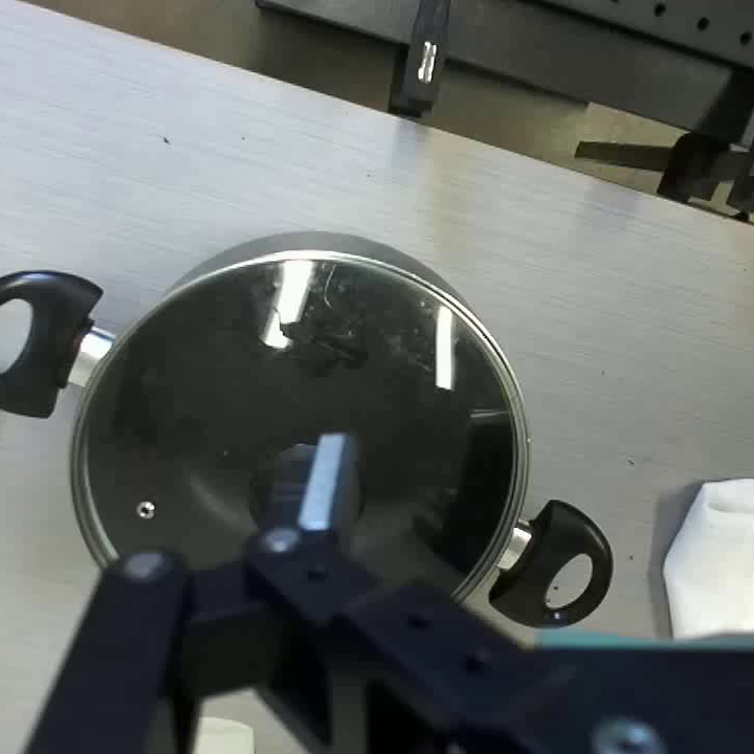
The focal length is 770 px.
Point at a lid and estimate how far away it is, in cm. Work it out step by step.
Location: (307, 344)
Edge pixels: (88, 394), (525, 437)
Apparent size = sqrt((525 - 88)**2 + (437 - 394)**2) = 439 px
Actual size ~ 23.5 cm
Distance from the camera = focal length * actual size / apparent size = 770 * 23.5 / 439 = 41.2 cm
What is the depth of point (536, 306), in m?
0.517
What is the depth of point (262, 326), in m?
0.400
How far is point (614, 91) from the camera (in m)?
0.444
